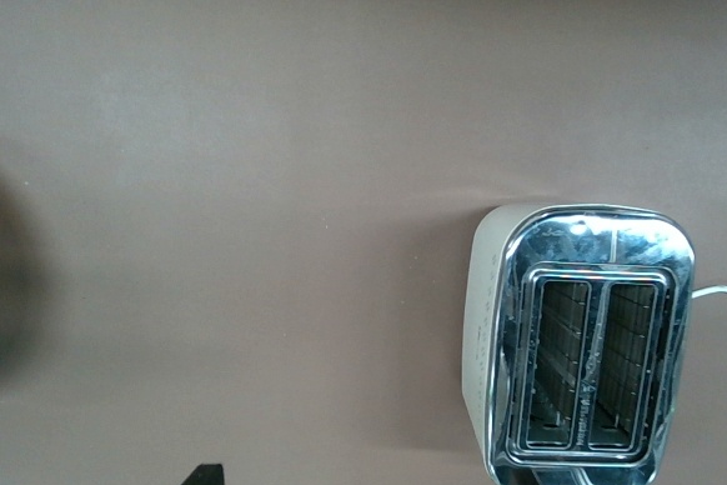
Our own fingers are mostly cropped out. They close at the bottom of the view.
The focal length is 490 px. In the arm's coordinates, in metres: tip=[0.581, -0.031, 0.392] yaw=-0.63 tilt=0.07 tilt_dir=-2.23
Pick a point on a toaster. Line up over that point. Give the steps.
Toaster: pixel (581, 350)
Spot straight below the gripper: (390, 290)
Error right in the image ≈ 0.154 m
Error up in the image ≈ -0.021 m
Image right, in the arm's axes = (cos(yaw), sin(yaw)) = (cos(-0.63), sin(-0.63)) = (0.808, -0.589)
Image up, in the arm's axes = (-sin(yaw), cos(yaw)) = (0.589, 0.808)
Move = error right * image right + error up * image up = 0.154 * (0.808, -0.589) + (-0.021) * (0.589, 0.808) = (0.112, -0.108) m
Goal = tip + move = (0.581, -0.031) + (0.112, -0.108) = (0.693, -0.139) m
Distance to move = sqrt(0.112^2 + (-0.108)^2) = 0.156 m
Lined up before moving (within 0.02 m)? 0.156 >= 0.02, so no
